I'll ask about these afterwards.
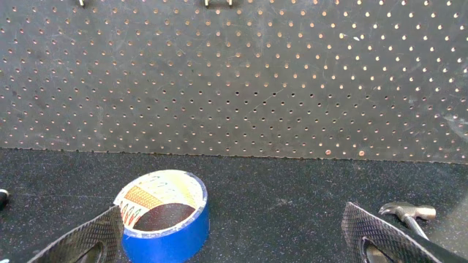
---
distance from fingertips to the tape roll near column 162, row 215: 21 cm
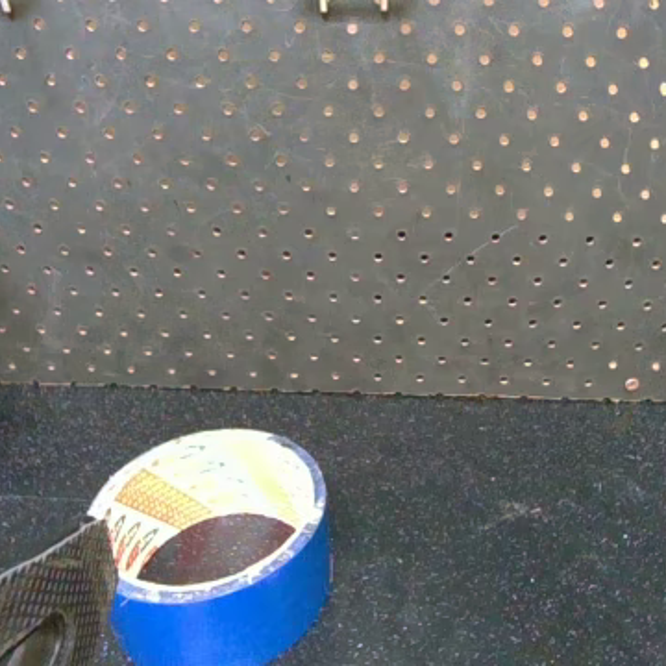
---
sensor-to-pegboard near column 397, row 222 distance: 34 cm
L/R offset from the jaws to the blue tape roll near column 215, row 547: left: 9 cm
